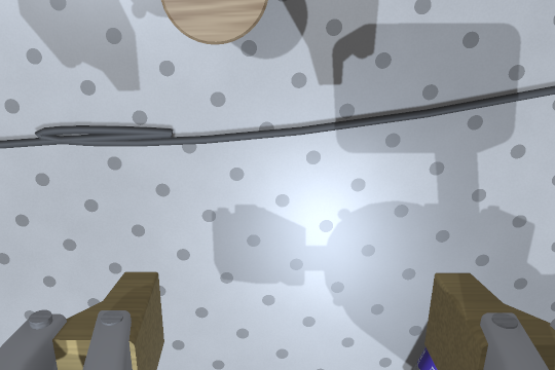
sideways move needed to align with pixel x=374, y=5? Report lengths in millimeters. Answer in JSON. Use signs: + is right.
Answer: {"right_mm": 34}
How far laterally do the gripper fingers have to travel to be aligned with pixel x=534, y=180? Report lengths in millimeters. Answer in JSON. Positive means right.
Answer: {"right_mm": 110}
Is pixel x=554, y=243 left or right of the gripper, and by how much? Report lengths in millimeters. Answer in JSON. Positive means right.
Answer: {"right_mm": 126}
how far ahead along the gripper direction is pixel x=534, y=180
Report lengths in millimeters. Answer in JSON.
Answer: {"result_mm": 93}
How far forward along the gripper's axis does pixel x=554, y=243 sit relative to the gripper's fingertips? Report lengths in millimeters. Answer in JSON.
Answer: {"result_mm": 95}
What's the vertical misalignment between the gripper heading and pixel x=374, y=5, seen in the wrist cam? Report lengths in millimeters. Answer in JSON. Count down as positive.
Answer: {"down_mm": -73}
